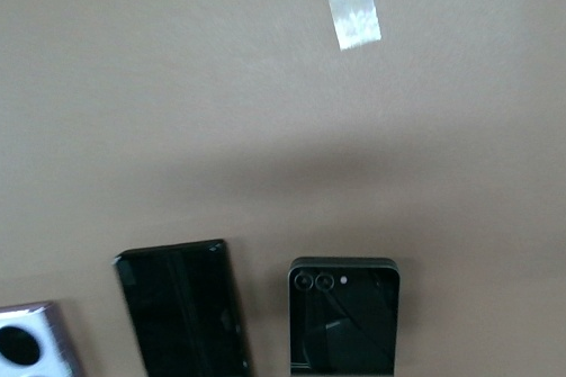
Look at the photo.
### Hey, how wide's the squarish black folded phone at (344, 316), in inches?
2.7 in

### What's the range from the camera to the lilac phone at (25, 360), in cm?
29.1 cm

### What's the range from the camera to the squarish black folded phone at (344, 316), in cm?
28.2 cm

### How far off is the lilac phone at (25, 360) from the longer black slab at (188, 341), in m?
0.110 m

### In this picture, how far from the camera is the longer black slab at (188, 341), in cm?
29.4 cm

